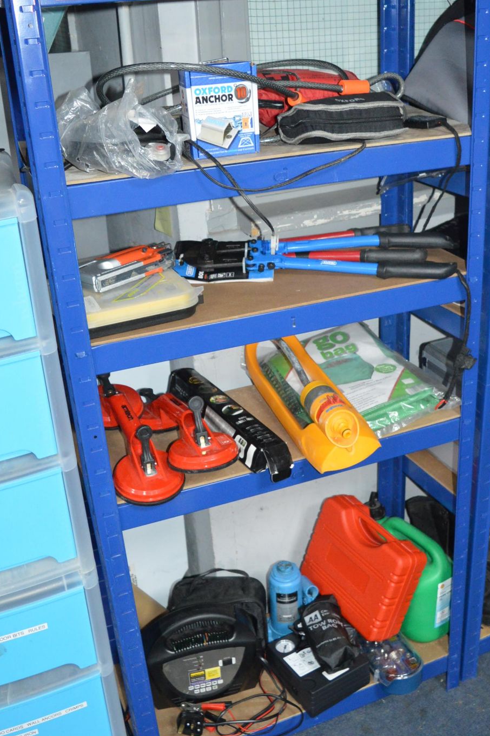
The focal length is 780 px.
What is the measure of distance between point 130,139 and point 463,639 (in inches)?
58.7

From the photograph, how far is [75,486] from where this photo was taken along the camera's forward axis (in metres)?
1.42

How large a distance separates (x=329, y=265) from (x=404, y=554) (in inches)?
28.2

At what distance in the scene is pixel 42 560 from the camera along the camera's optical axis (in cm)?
149

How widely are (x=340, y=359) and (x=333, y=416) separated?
362mm

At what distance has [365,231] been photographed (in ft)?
5.36

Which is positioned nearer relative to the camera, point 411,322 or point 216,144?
point 216,144

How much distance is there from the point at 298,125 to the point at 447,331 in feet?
2.26

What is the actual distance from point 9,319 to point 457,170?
3.03 ft

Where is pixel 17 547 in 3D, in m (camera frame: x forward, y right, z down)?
(1.42, -0.41, 0.32)

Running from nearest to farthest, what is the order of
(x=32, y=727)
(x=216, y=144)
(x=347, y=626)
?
(x=216, y=144), (x=32, y=727), (x=347, y=626)

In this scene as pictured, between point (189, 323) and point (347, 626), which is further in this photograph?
point (347, 626)

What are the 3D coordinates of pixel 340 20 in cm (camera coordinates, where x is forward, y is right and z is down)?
(182, 23, -83)

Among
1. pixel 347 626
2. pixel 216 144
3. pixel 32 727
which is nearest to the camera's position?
pixel 216 144

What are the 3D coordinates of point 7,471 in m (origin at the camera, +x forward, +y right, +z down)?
(1.37, -0.41, 0.18)

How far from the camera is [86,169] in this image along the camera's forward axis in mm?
1271

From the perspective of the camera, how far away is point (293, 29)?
178 cm

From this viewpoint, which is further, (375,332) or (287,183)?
(375,332)

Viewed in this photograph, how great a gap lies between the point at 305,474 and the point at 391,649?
0.67 m

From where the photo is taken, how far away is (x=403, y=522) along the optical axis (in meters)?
2.04

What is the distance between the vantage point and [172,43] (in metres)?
1.61

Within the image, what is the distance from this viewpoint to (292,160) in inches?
51.0

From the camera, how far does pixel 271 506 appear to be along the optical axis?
208 centimetres
